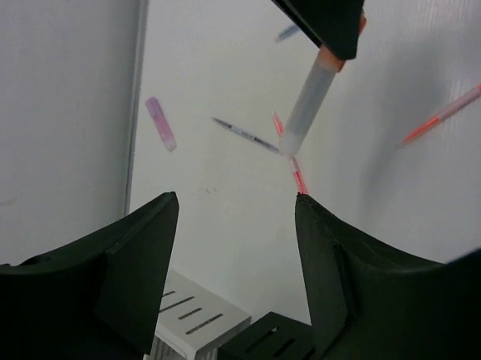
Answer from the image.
Prompt: How far should the hand move laterally to line up with the white organiser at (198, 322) in cm?
Response: Left: 6.6 cm

Prompt: Forward gap along the gripper's axis between gripper tips and the white organiser in cm?
Response: 4.3 cm

